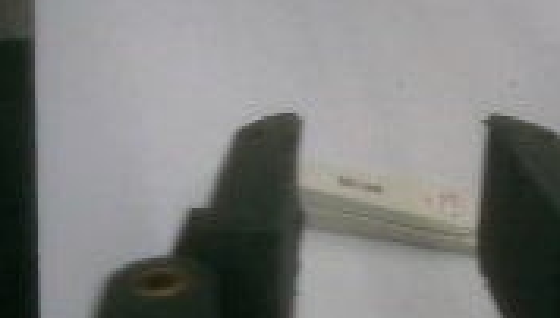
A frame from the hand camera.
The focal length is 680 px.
The distance from the camera to the stick at (388, 196) is 6.8 inches.
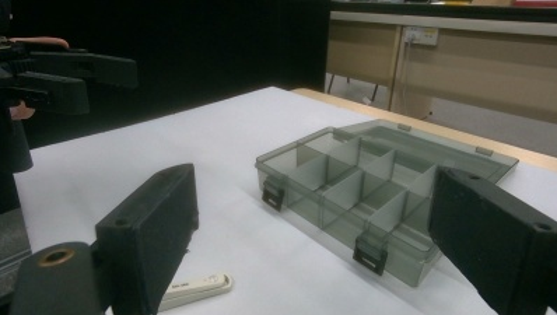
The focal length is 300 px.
The distance from the camera to the point at (203, 216) is 12.4 inches.
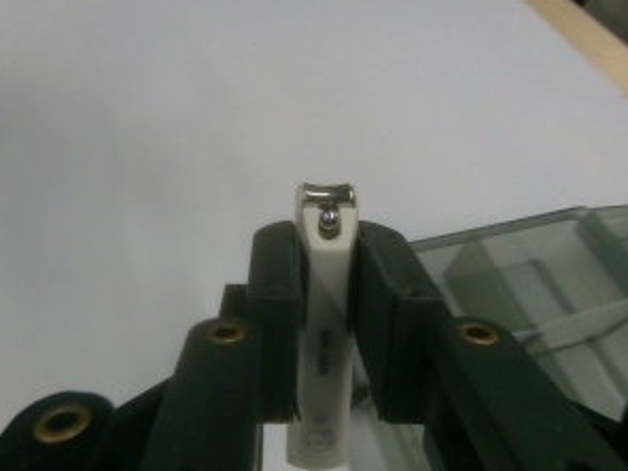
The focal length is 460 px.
The distance from the camera to the point at (68, 107) is 10.7 inches.
